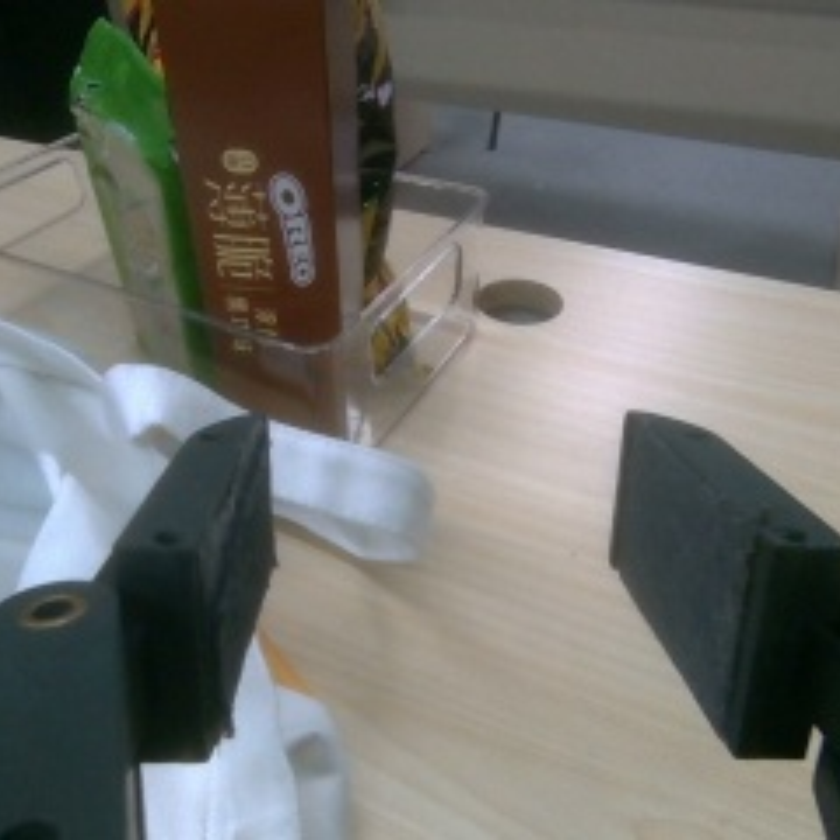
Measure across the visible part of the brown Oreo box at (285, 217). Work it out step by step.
Physical span: about 5.9 cm
Edges: (190, 220), (358, 215)
Span in pixels = sqrt((358 - 190)^2 + (220 - 215)^2) = 168 px
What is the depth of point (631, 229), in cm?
182.1
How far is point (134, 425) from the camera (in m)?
0.18
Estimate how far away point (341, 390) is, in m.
0.29
